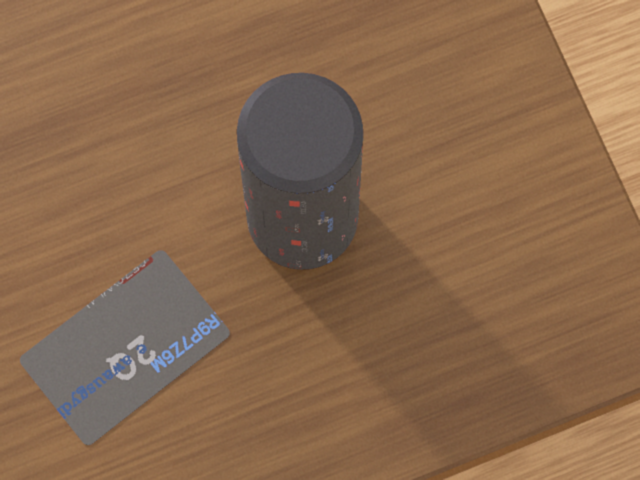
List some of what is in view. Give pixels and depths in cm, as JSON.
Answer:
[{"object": "can", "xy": [301, 169], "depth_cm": 86.5}]

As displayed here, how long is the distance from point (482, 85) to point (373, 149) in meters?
0.062

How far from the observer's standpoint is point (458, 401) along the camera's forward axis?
3.198ft

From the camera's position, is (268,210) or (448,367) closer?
(268,210)

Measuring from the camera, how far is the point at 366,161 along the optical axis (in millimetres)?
1006

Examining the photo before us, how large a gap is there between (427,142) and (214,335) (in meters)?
0.140

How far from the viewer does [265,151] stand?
2.843ft

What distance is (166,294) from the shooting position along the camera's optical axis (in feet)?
3.240

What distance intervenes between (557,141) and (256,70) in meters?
0.150

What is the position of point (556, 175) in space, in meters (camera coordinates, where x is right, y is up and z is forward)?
(0.114, 0.031, 1.004)

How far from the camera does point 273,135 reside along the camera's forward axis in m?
0.868

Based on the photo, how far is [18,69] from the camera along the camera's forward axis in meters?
1.019

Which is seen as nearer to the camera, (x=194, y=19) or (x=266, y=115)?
(x=266, y=115)

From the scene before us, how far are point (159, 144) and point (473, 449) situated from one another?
8.28 inches

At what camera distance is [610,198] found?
100.1cm

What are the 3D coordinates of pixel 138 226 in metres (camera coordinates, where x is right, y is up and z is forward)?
(-0.087, 0.006, 0.997)

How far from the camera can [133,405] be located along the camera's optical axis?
3.194ft
